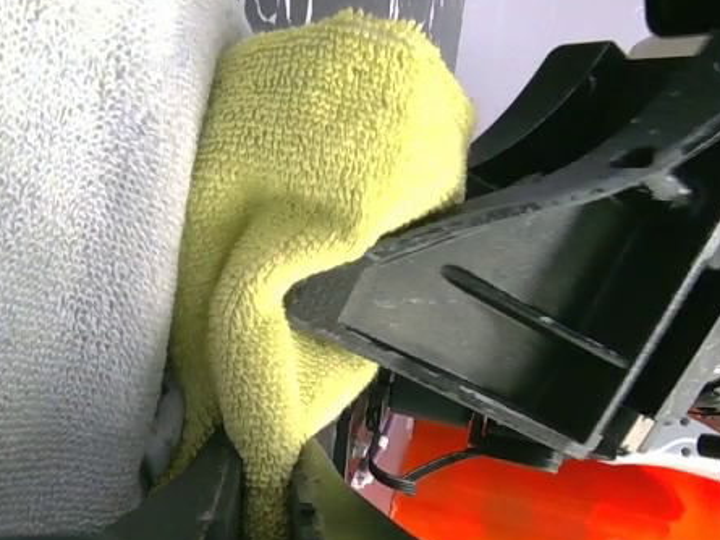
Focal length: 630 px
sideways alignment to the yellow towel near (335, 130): Right by 13 mm
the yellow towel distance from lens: 120 mm
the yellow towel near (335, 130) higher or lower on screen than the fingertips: Higher
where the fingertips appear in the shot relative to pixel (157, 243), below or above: Below
